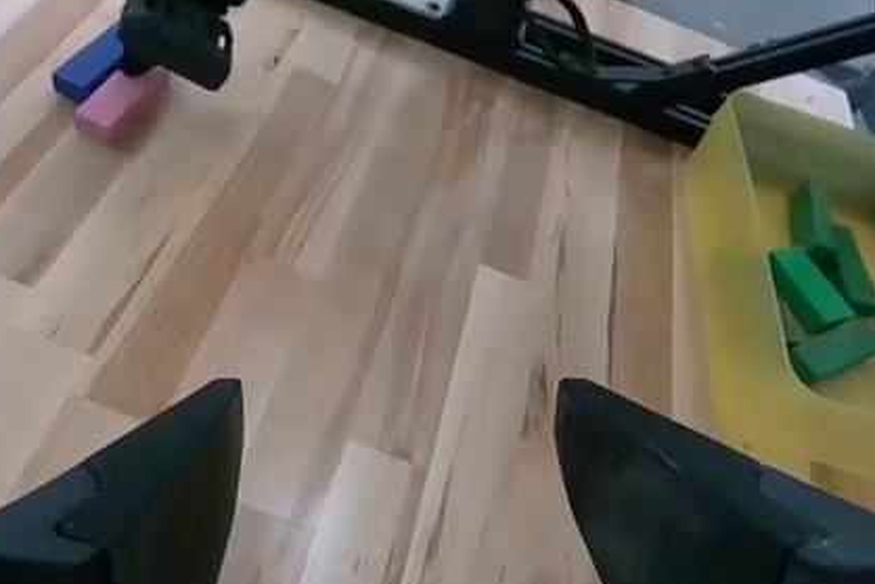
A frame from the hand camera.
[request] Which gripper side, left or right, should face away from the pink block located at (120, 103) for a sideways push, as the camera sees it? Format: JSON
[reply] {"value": "right"}
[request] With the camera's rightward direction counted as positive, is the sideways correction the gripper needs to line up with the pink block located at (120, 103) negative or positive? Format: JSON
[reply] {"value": "negative"}
